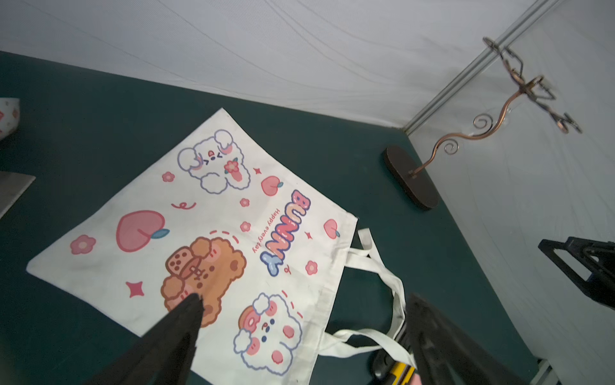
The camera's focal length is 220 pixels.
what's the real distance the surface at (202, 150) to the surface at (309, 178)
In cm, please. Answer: 22.9 centimetres
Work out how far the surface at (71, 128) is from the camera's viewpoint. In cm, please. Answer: 32.8 centimetres
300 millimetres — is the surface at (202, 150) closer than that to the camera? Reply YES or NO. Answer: NO
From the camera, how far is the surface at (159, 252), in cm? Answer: 30.0 centimetres
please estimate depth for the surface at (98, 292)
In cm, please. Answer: 25.5 centimetres
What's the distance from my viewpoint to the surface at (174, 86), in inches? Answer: 17.8 inches
